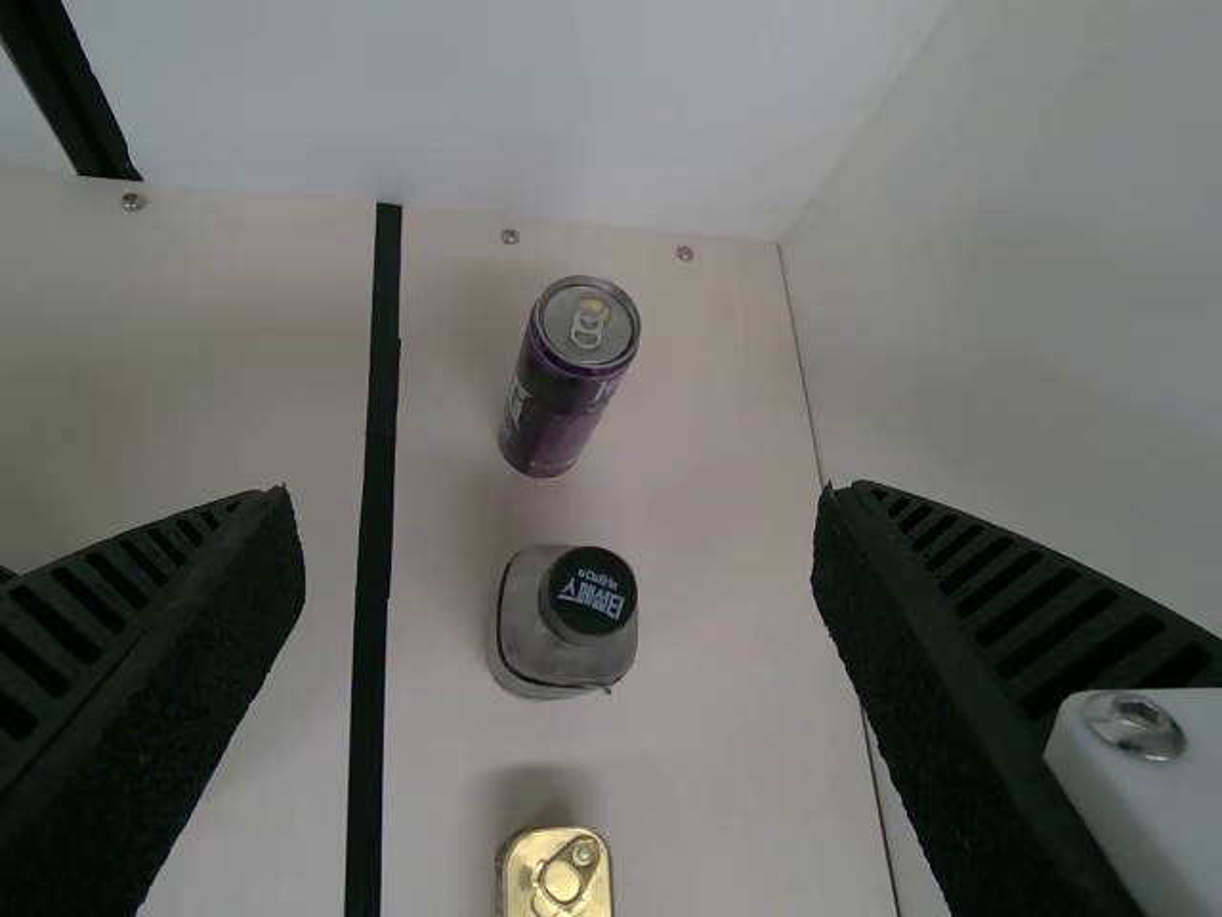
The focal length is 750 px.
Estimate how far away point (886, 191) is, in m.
0.492
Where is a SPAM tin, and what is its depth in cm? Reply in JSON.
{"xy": [556, 874], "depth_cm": 37.2}
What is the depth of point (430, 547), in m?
0.465
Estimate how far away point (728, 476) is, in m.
0.536
